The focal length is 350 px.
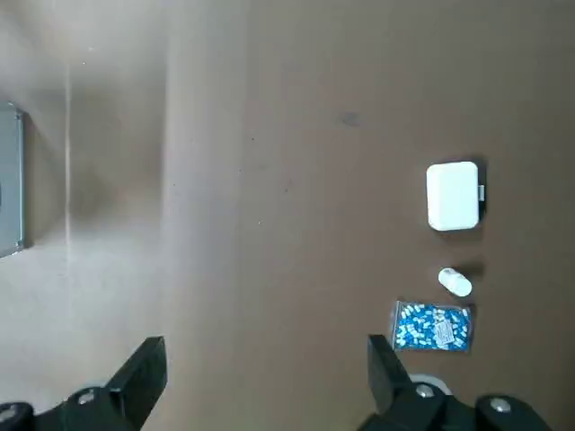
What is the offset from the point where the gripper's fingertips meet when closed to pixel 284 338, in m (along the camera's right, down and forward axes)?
(0.001, 0.163, 0.467)

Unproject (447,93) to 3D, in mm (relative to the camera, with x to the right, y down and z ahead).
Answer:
(258, -200, 560)

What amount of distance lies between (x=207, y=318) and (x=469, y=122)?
0.556m

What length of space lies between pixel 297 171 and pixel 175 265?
0.267 meters

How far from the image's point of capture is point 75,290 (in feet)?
2.025

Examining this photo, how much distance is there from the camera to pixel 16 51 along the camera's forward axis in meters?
0.560

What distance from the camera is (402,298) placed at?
0.610m

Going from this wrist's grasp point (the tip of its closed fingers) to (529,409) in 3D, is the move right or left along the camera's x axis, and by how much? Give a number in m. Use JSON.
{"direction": "right", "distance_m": 0.069}

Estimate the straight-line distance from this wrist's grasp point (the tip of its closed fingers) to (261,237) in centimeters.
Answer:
44.4

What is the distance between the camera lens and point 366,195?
586 millimetres

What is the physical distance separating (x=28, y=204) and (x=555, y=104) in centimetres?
89.8

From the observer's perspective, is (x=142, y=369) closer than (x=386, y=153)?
Yes

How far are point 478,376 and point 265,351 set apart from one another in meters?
0.391

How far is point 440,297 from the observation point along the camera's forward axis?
0.609 meters

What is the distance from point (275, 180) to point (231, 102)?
14.6cm

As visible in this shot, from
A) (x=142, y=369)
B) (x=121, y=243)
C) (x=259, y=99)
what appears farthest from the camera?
(x=121, y=243)

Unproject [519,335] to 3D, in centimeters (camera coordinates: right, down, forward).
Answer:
(41.3, 21.2, 61.7)

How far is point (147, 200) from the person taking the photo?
592 millimetres

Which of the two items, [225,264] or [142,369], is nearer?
[142,369]

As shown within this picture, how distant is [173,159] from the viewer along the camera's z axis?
581 mm

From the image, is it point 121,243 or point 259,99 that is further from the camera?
point 121,243

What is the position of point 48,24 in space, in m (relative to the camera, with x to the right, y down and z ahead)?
(-0.385, -0.308, 0.553)

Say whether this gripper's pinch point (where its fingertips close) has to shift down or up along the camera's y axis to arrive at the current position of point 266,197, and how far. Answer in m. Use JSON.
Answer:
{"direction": "up", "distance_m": 0.088}

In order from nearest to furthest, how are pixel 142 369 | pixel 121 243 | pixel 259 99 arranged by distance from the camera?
pixel 142 369 < pixel 259 99 < pixel 121 243

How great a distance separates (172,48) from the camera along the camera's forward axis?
1.821ft

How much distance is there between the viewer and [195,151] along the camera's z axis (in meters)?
0.578

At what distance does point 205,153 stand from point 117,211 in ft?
0.602
